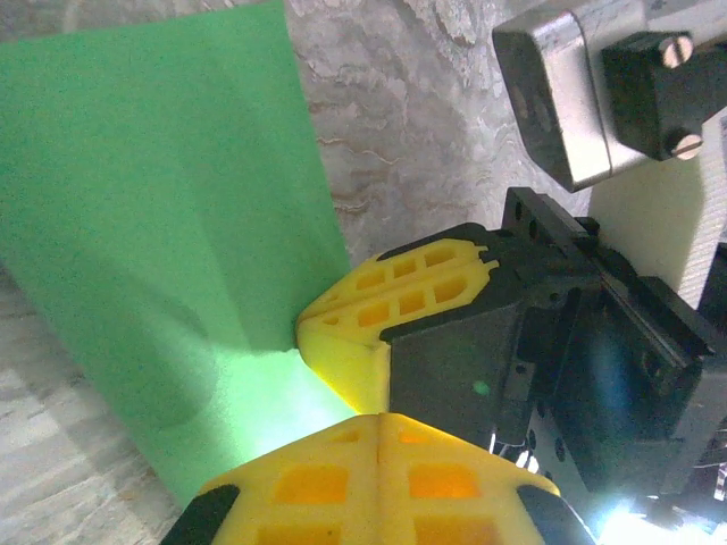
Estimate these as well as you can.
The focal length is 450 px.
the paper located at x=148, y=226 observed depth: 10 centimetres
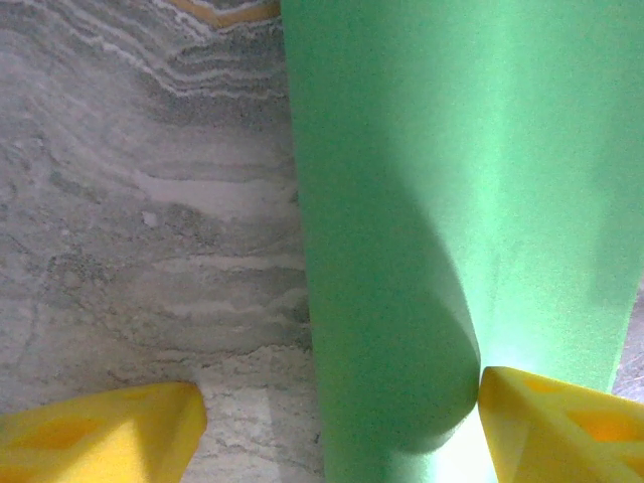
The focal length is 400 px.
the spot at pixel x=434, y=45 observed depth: 7 centimetres
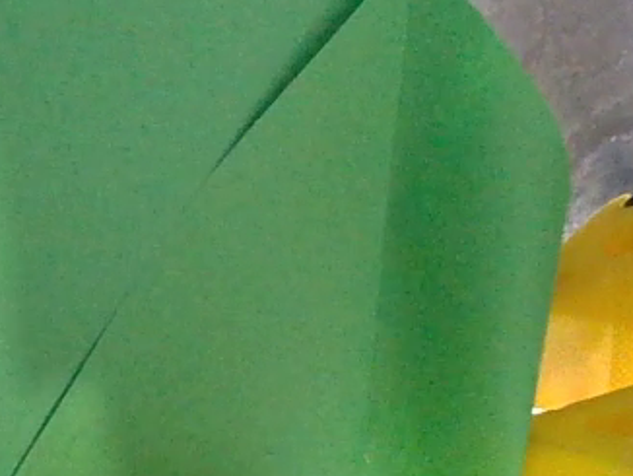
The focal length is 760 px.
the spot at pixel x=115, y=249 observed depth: 7 centimetres
